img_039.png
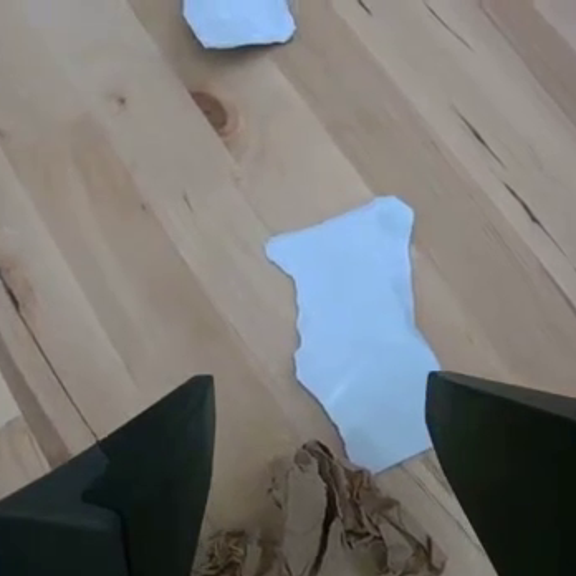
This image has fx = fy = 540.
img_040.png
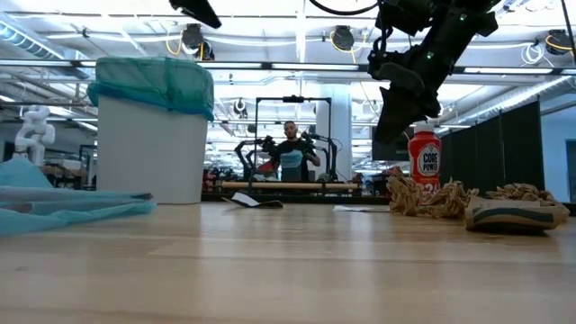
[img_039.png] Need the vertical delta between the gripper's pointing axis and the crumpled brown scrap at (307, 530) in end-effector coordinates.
9.8 cm down.
